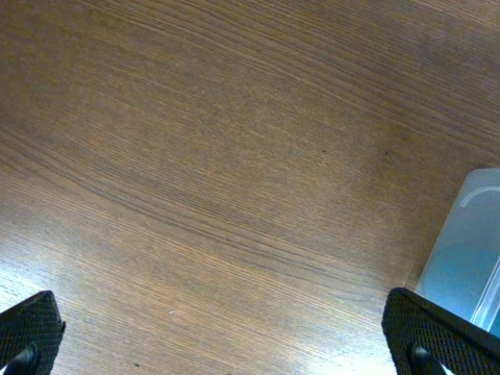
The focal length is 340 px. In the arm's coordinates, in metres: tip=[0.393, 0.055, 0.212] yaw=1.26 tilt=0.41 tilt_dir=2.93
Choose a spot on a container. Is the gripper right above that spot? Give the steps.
Container: at (490, 275)
Where the gripper would land: (233, 213)
Offset right in the picture ~ 0.162 m
Offset up in the picture ~ -0.024 m
Picture right, in the arm's axes = (cos(yaw), sin(yaw)) = (cos(1.26), sin(1.26)) = (0.306, 0.952)
Picture up, in the arm's axes = (-sin(yaw), cos(yaw)) = (-0.952, 0.306)
Move = offset right * picture right + offset up * picture up = 0.162 * (0.306, 0.952) + (-0.024) * (-0.952, 0.306) = (0.072, 0.147) m
New position = tip + move = (0.393, 0.055) + (0.072, 0.147) = (0.465, 0.202) m
Distance to move = sqrt(0.072**2 + 0.147**2) = 0.164 m
Lined up (within 0.02 m)? 0.164 >= 0.02, so no
